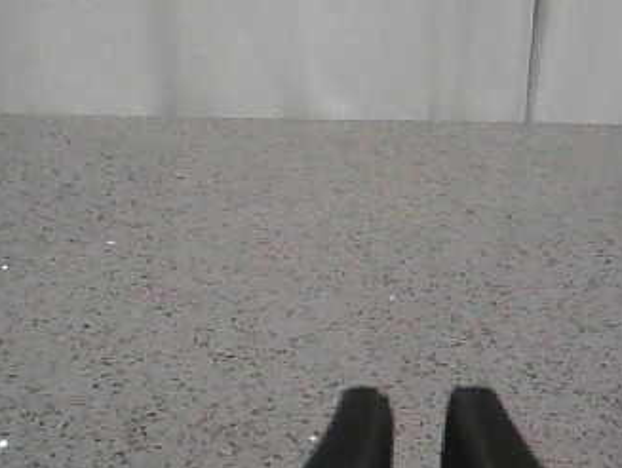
I want to know how far the spot at (252, 225) is from the spot at (118, 408). I need it in inches.
Straight line: 6.2 inches.
At what distance from the camera does the spot at (272, 436) appear? I need it in inches.
The depth is 13.0 inches.
What is the distance between the camera and the spot at (565, 415)? I need it in inches.
I'd say 13.5 inches.
Please report the distance between the lens and the spot at (531, 2). I need it in inches.
It's roughly 24.5 inches from the lens.
Compare the spot at (360, 16) with the spot at (118, 408): which one is closer to the camera?
The spot at (118, 408) is closer.
